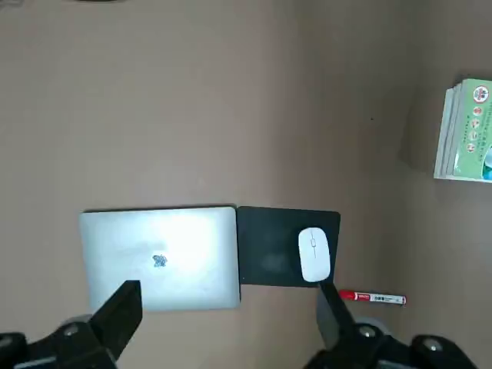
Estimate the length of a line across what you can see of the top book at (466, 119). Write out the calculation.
True size ≈ 18.1 cm
Opposite edges: (462, 180), (470, 78)
Apparent size = √((470 - 462)² + (180 - 78)²) = 102 px
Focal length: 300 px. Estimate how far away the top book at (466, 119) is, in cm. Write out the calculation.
Depth = focal length · true size / apparent size = 300 · 18.1 / 102 = 53.2 cm
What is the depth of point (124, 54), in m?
0.542
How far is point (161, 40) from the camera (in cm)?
54.0
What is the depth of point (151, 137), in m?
0.565
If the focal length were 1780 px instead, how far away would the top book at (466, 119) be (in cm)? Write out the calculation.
Depth = focal length · true size / apparent size = 1780 · 18.1 / 102 = 315.9 cm
